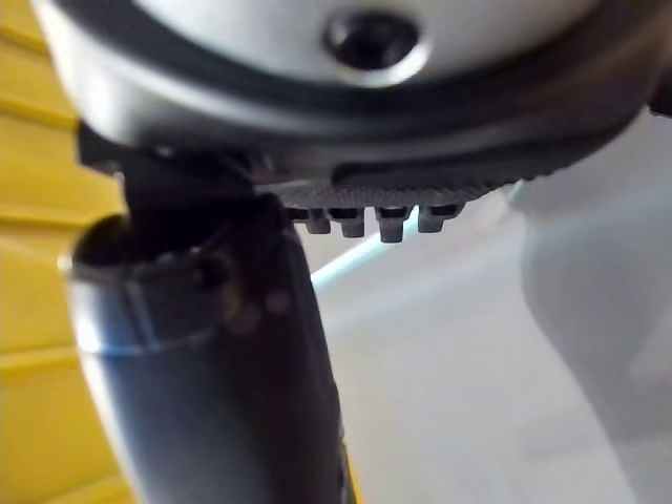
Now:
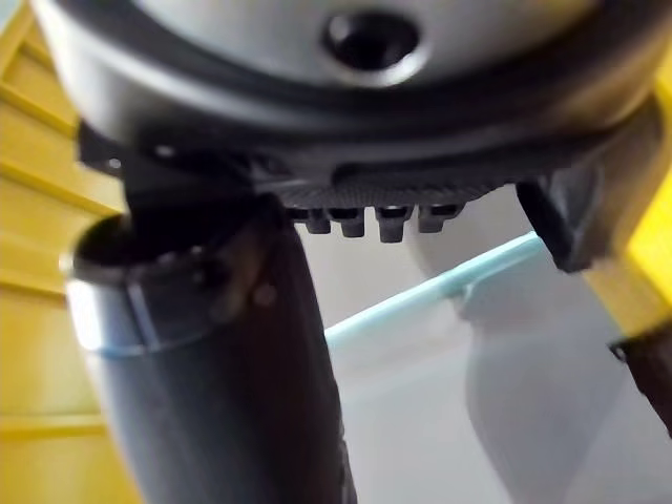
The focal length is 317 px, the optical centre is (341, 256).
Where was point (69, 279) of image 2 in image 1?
on the gripper
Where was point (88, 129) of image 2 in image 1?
on the gripper
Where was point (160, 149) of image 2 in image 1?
on the gripper
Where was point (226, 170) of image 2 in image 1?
on the gripper
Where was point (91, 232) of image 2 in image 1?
on the gripper
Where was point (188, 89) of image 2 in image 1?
moved
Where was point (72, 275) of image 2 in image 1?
on the gripper
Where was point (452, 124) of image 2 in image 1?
on the gripper
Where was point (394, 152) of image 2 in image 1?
on the gripper
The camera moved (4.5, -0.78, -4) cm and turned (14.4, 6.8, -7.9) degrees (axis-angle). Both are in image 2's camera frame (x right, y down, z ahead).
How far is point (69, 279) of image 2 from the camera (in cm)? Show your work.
In image 1: it moves with the camera, so can't triangulate
Estimated depth ≈ 5.0 cm
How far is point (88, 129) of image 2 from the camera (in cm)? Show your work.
In image 1: it moves with the camera, so can't triangulate
Estimated depth ≈ 5.9 cm
